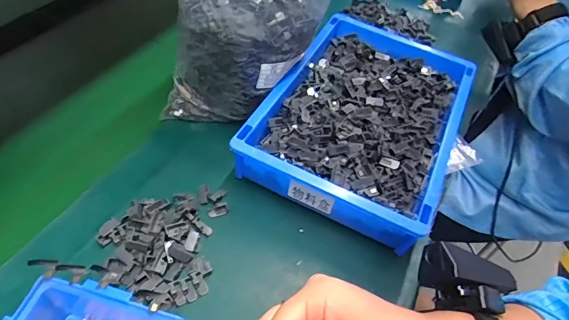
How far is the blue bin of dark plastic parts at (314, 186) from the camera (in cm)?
49.2
